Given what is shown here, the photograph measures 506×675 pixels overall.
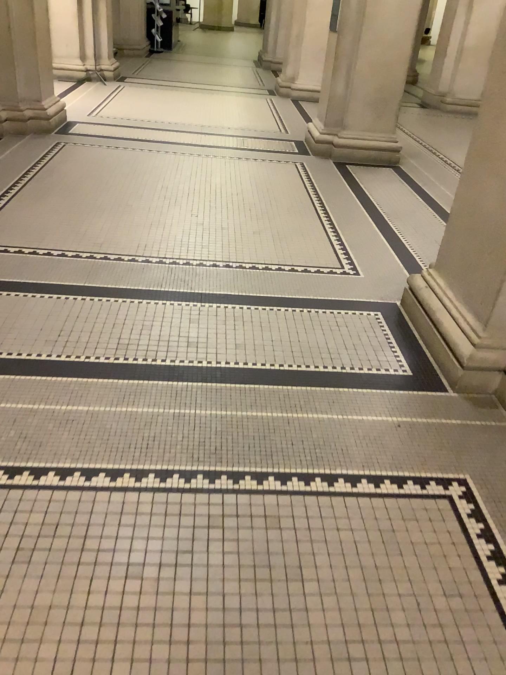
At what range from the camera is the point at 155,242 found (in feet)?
11.7

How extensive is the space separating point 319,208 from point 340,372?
2244 millimetres

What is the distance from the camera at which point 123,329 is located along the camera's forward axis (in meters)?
2.61

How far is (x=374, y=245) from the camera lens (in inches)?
152

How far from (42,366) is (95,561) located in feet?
3.26

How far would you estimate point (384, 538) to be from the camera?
1.72 metres

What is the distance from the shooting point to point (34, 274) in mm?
3043

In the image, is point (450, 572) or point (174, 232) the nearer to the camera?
point (450, 572)

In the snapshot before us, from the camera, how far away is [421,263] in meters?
3.74

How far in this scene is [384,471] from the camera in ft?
6.46

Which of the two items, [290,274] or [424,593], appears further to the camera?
[290,274]

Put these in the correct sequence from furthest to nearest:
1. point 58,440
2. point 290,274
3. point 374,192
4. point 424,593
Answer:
point 374,192, point 290,274, point 58,440, point 424,593

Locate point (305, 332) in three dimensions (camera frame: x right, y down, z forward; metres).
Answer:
(0.26, 0.01, 2.75)

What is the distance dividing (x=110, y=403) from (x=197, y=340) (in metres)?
0.57

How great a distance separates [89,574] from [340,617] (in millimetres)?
681

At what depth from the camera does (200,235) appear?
3730 millimetres

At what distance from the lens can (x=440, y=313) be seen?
8.66 ft

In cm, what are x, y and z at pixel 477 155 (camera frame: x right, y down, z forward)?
(101, -79, 253)

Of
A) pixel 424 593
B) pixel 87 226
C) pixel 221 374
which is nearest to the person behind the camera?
pixel 424 593

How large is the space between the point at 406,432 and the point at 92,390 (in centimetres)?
124

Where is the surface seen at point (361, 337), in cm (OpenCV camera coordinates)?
(54, 4, 276)

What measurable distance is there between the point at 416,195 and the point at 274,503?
12.5ft

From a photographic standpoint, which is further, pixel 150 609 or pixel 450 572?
pixel 450 572
